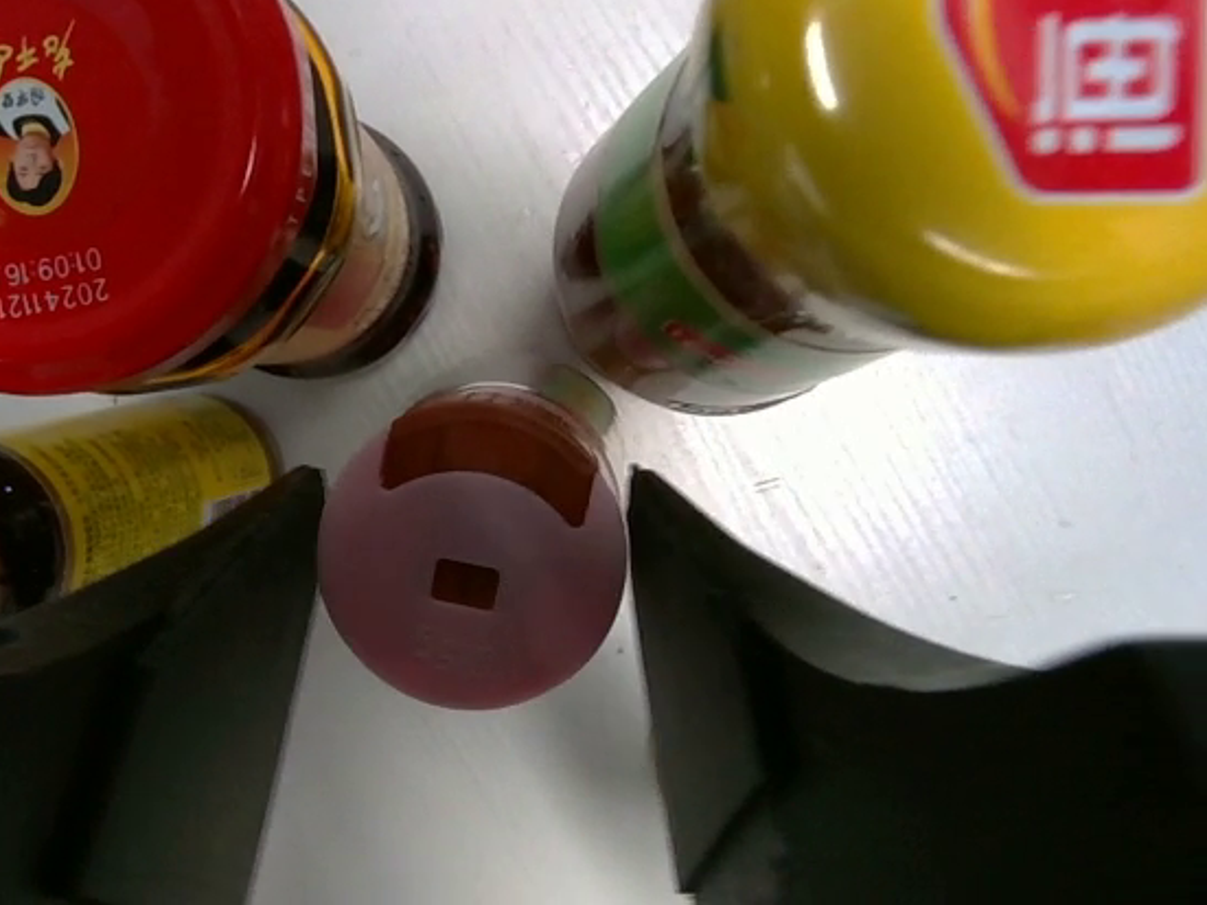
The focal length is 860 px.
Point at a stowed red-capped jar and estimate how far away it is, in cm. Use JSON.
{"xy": [99, 172], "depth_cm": 9.8}
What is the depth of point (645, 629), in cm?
13.0
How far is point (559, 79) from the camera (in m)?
0.226
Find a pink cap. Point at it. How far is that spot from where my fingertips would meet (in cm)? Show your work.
Where the fingertips would meet: at (474, 490), depth ≈ 14.9 cm
Pink cap: at (474, 533), depth ≈ 12.2 cm
Ahead = object depth - fingertip depth = 12.2 - 14.9 = -2.7 cm
Right of the fingertips ≈ 0.1 cm
Down from the fingertips ≈ 0.3 cm
Distance = sqrt(ahead^2 + right^2 + down^2) = sqrt((-2.7)^2 + 0.1^2 + 0.3^2) = 2.7 cm
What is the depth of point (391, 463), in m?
0.124
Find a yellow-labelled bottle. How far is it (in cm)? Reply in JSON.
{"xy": [927, 123], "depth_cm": 4.0}
